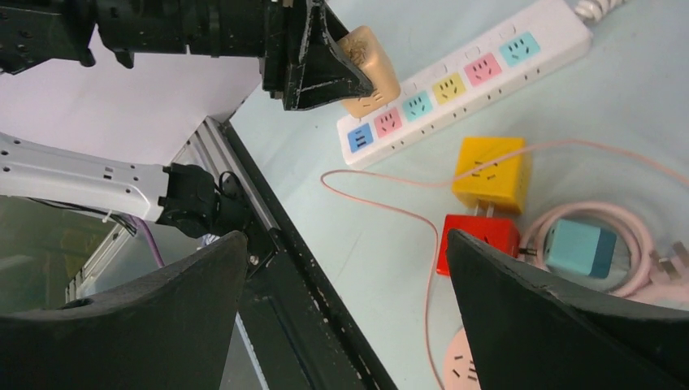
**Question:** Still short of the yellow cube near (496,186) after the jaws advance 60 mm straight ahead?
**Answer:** Yes

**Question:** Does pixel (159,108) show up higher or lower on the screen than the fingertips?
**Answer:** Higher

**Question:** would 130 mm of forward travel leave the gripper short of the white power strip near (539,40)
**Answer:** Yes

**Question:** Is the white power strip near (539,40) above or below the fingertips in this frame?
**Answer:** Above

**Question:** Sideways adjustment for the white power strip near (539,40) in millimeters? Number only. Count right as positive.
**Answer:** 206

